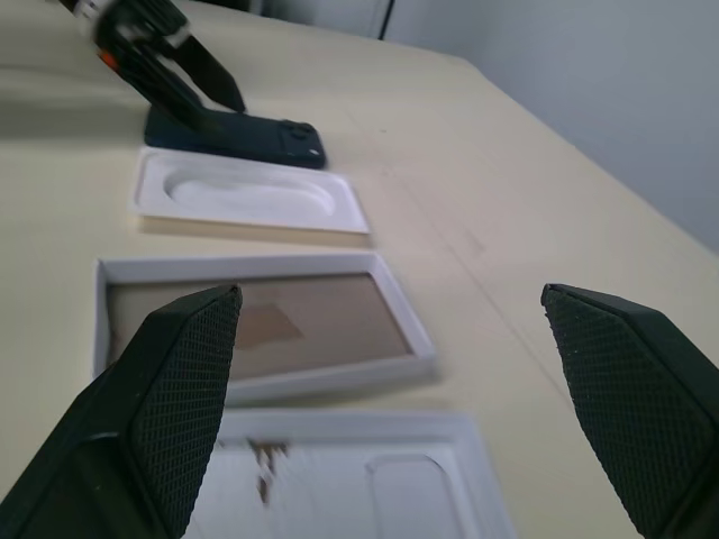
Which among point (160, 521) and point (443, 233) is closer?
point (160, 521)

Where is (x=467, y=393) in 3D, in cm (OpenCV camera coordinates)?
(6.7, 7.4, 26.2)

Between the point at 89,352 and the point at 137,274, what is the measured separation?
2.22 inches

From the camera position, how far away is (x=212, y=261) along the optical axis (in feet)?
0.890

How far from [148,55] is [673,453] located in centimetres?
37.0

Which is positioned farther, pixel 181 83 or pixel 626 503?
pixel 181 83

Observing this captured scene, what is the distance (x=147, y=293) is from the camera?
253 mm

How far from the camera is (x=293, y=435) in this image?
21.0 centimetres

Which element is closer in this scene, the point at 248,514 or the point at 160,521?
the point at 160,521

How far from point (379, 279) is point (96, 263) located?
0.178 m

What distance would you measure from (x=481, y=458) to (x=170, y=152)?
1.041ft

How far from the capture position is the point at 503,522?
0.663 ft

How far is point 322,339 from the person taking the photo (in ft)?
0.857

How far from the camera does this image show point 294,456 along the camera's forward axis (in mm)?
203

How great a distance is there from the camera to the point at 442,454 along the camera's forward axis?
0.225 m

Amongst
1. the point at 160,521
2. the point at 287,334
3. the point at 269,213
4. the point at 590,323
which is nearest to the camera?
the point at 160,521

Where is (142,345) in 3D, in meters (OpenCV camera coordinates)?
(-0.033, 0.012, 0.068)

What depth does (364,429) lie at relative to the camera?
22.2 centimetres

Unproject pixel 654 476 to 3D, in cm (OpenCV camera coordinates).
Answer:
(4.5, 3.1, 6.6)

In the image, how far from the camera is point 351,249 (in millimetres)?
341

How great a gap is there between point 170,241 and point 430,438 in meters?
0.202

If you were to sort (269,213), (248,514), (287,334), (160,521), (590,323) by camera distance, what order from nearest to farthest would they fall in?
(160,521), (590,323), (248,514), (287,334), (269,213)

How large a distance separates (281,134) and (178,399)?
1.283 ft
